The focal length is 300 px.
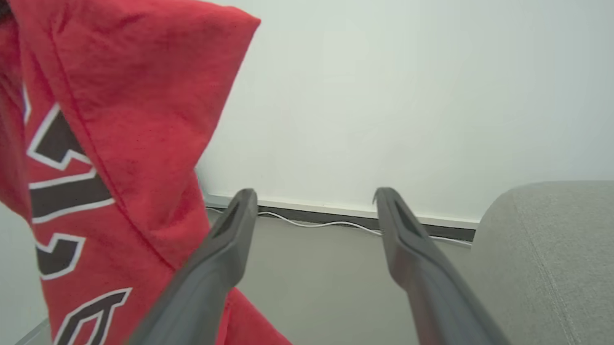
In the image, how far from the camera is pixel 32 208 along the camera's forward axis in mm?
134

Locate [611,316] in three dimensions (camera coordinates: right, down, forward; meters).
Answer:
(0.272, 0.129, 0.256)

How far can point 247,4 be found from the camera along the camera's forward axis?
751mm

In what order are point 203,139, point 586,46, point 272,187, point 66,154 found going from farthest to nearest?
point 272,187
point 586,46
point 203,139
point 66,154

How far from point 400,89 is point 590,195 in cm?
43.0

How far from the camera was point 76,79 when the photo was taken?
0.407 ft

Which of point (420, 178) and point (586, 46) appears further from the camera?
point (420, 178)

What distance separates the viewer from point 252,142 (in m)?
0.947

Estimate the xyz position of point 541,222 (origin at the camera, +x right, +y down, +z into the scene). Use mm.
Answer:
(311, 67, 392)

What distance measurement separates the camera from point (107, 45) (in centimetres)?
12.4

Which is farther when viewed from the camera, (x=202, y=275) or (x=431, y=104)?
(x=431, y=104)

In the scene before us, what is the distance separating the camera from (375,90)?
74.7 centimetres

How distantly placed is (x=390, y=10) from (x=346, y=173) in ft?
1.408

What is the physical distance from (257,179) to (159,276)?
842mm

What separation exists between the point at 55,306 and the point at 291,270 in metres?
0.703

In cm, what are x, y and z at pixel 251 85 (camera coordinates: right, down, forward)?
(-15.7, -24.6, 85.7)

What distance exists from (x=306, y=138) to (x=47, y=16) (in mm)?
769

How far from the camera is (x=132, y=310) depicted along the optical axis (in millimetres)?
169

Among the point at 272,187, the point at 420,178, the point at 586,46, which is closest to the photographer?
the point at 586,46

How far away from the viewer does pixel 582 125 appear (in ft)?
2.053

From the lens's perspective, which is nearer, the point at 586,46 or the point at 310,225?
the point at 586,46

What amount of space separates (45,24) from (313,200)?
0.874m

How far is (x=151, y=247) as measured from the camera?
16.1 cm
